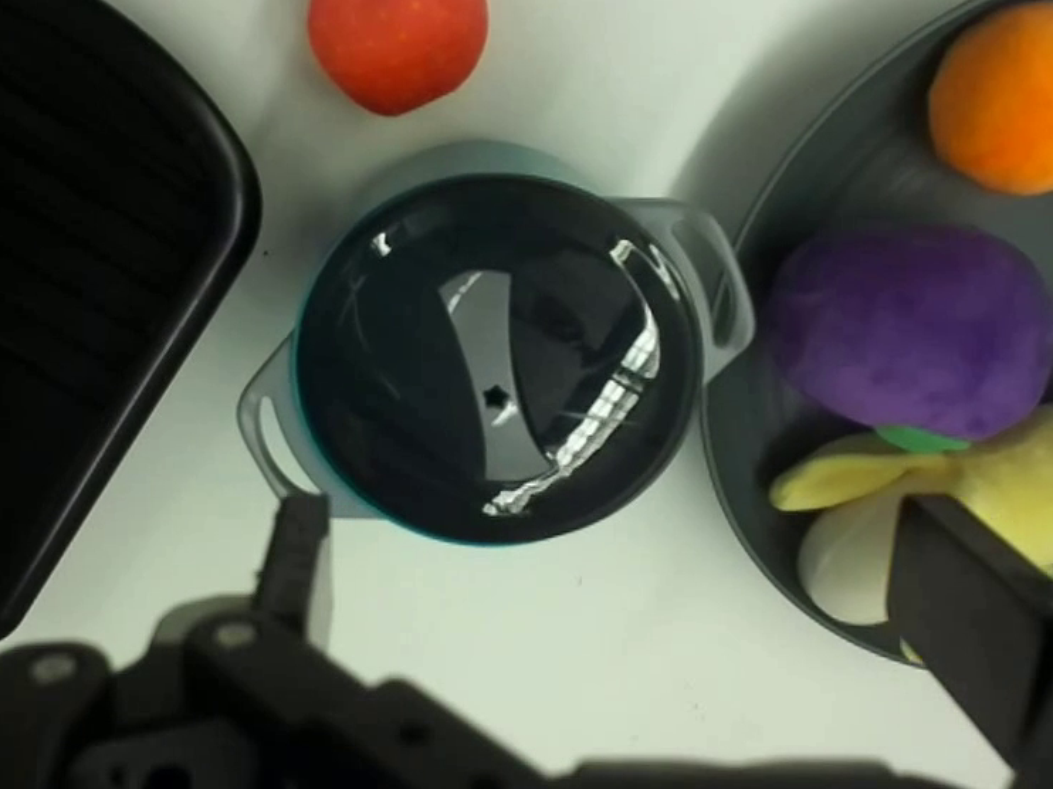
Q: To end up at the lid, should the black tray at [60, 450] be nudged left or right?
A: right
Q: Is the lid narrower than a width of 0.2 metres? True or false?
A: True
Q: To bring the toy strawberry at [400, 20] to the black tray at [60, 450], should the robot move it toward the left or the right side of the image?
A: left
